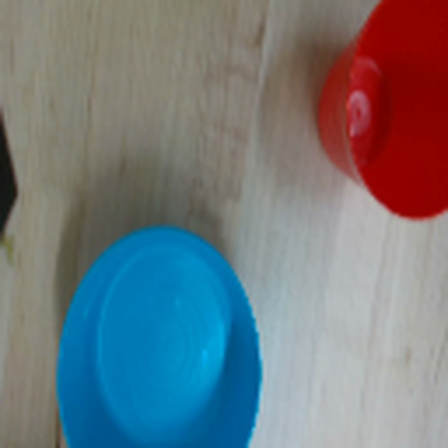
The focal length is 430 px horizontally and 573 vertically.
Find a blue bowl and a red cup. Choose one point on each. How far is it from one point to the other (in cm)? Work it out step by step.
Blue bowl: pixel (162, 344), depth ≈ 28.8 cm
Red cup: pixel (393, 127), depth ≈ 28.3 cm
Difference in the image plane ≈ 18.5 cm
Depth difference = 28.8 - 28.3 = 0.5 cm
Distance = sqrt(difference in the image plane^2 + depth difference^2) = sqrt(18.5^2 + 0.5^2) = 18.5 cm
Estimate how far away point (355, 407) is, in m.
0.301
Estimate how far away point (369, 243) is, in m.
0.295
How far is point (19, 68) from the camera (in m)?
0.273
